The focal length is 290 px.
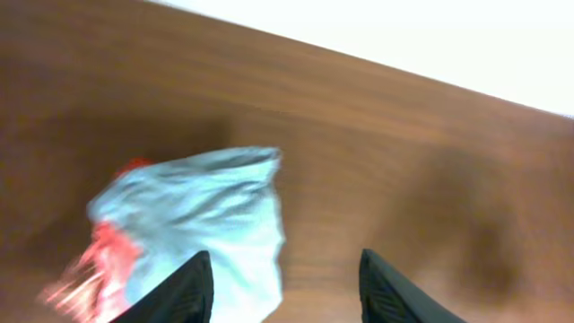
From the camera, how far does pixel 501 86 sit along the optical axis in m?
0.60

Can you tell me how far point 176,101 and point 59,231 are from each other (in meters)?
0.23

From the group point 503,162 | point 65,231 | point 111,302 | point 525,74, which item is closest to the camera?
point 111,302

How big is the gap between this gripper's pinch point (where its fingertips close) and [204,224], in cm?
22.2

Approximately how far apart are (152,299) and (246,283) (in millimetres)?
269

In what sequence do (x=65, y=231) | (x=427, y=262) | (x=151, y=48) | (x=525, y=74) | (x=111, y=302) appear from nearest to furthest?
(x=111, y=302) → (x=65, y=231) → (x=151, y=48) → (x=427, y=262) → (x=525, y=74)

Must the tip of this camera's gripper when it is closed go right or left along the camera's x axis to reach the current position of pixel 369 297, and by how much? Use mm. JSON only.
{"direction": "right", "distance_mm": 25}

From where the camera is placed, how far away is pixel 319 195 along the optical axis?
47.3cm

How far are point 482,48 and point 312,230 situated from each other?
0.43m

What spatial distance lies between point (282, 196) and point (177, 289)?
1.272ft

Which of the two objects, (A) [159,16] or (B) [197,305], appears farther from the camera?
(A) [159,16]

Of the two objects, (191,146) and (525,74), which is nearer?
(191,146)

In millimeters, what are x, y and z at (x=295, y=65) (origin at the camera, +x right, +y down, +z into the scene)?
(14, -174, 522)

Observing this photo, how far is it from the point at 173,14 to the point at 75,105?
0.695 feet

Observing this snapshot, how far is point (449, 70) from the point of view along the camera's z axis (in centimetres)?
56.8

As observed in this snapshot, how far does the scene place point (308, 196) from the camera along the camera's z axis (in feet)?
1.53

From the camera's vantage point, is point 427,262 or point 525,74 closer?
point 427,262

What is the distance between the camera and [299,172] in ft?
1.55

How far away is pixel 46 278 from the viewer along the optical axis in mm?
348

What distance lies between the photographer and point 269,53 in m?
0.51

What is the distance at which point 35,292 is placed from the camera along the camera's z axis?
0.34 m

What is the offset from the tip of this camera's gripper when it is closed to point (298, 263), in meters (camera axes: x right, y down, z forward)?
(0.016, 0.118, 0.341)

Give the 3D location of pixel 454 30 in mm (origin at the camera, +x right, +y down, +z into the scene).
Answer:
(272, -215, 472)

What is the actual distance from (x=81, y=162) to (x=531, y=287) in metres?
0.79

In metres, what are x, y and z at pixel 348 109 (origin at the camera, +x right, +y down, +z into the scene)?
(0.110, -0.097, 0.531)

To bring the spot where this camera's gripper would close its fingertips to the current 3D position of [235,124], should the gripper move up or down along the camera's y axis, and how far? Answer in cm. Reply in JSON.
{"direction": "up", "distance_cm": 9.4}

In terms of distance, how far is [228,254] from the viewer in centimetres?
30.2
